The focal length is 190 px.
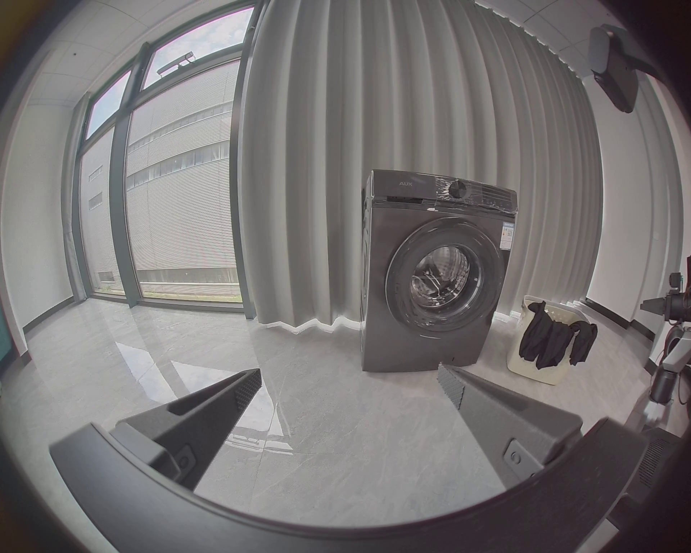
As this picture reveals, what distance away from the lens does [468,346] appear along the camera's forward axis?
74.6 centimetres

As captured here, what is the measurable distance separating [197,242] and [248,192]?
0.777 metres

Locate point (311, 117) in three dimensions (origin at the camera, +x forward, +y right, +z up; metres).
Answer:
(0.788, -0.176, 0.832)

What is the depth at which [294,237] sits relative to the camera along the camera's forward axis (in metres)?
0.982

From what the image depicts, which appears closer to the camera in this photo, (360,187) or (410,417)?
(410,417)

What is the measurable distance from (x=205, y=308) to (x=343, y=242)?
4.092 ft

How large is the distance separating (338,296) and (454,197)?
823mm

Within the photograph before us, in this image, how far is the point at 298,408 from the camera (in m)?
0.625

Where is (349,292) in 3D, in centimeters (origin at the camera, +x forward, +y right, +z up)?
(113.1, 2.7, -9.8)

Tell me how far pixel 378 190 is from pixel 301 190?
1.777ft

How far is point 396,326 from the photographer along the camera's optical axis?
2.346 feet

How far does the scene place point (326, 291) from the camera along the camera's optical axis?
1093mm

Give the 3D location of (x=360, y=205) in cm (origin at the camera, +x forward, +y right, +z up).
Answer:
(93.9, 8.2, 37.1)

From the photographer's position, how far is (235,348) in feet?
3.075

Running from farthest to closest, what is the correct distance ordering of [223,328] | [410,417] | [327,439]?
[223,328] > [410,417] > [327,439]

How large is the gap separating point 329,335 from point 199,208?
134.4 centimetres

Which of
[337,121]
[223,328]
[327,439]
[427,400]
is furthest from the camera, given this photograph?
[223,328]

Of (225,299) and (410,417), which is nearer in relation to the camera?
(410,417)

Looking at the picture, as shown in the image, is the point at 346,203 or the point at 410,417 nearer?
the point at 410,417

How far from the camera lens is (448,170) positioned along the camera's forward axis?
0.927 m

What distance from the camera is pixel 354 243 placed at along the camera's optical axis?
101.7 centimetres

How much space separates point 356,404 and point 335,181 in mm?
1047

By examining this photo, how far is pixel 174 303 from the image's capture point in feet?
4.320
